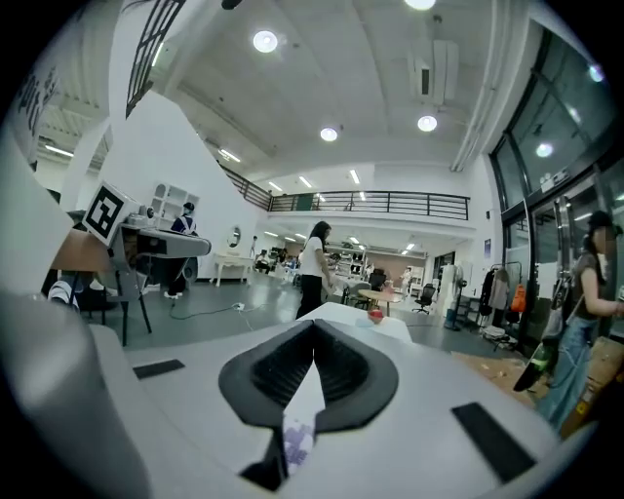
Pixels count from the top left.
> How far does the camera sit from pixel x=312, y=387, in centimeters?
That's 30.9 cm.
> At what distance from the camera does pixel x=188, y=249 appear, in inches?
Its depth is about 6.7 in.
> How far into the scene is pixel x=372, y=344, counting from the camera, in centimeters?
It's about 6.9 cm away.
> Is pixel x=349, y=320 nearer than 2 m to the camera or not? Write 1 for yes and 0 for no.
1
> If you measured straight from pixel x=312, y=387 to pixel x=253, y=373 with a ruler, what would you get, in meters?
That's roughly 0.387 m.
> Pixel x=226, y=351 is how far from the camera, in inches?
Around 2.2 in.
